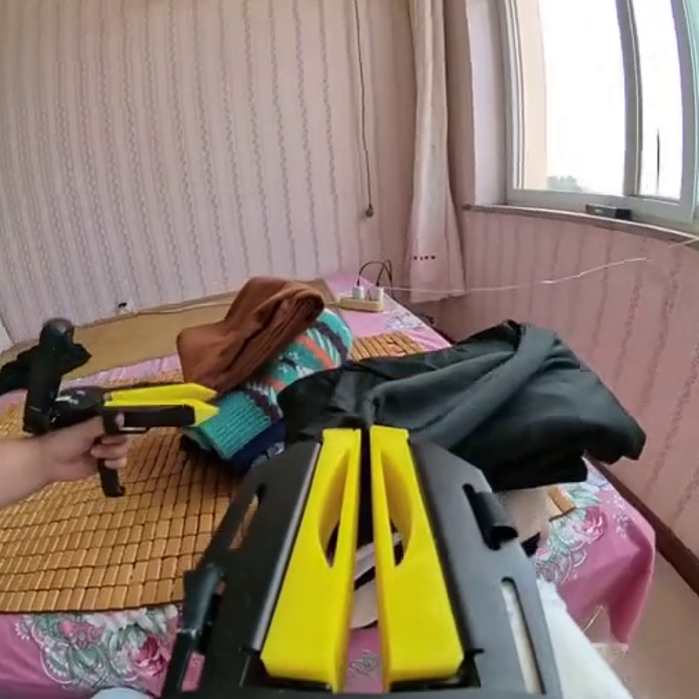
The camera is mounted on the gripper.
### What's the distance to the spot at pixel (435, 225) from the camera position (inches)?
90.1 inches

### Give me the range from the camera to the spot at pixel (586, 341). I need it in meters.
1.460 meters

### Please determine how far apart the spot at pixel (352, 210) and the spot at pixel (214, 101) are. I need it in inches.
42.0 inches

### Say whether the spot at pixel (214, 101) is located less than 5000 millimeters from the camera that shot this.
yes

